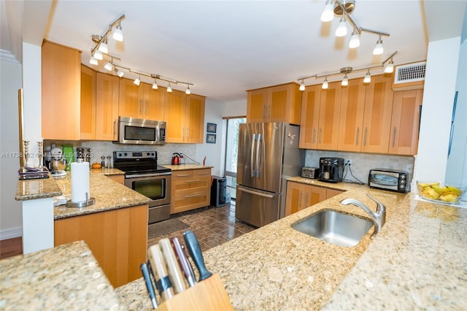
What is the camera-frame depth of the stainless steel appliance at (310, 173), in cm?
328.3
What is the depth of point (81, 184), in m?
1.535
